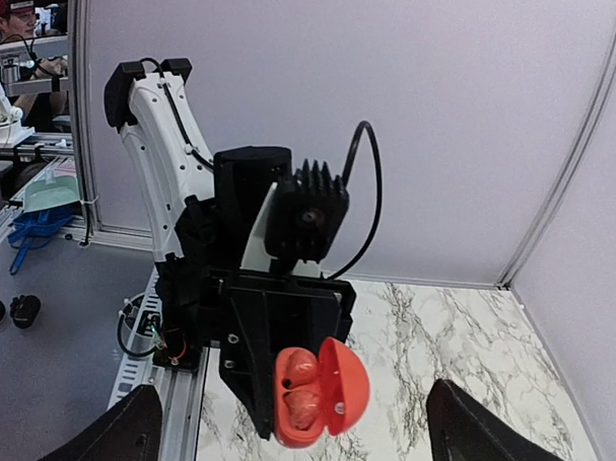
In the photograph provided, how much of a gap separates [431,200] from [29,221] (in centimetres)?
85.9

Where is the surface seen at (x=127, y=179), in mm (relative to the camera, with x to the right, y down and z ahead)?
(-349, -99, 611)

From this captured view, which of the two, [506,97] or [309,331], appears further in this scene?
[506,97]

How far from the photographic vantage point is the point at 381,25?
0.50m

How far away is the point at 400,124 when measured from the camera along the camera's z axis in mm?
599

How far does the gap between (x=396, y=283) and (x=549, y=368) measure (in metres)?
0.40

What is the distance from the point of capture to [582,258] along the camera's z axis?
0.61m

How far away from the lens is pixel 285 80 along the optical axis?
540mm

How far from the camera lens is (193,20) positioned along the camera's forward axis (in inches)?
18.30

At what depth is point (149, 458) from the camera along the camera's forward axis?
0.08m

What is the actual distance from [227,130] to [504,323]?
703mm

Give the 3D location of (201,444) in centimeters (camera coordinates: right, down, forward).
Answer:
(-13.3, 27.3, 37.4)

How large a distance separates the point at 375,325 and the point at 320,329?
45.5 centimetres

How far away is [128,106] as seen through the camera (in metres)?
0.37

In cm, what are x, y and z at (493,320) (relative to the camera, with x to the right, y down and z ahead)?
(41.3, 19.9, 68.5)

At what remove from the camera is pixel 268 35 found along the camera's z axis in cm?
49.4

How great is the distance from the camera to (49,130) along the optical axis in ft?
3.22

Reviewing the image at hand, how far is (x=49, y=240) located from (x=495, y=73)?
37.28 inches

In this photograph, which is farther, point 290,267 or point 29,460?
point 29,460

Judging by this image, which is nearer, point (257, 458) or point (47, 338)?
point (257, 458)

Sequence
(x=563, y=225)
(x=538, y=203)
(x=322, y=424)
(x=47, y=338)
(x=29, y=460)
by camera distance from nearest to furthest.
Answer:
1. (x=322, y=424)
2. (x=29, y=460)
3. (x=47, y=338)
4. (x=563, y=225)
5. (x=538, y=203)

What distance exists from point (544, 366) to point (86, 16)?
1.10 meters

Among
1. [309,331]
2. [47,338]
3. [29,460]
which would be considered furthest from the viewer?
[47,338]
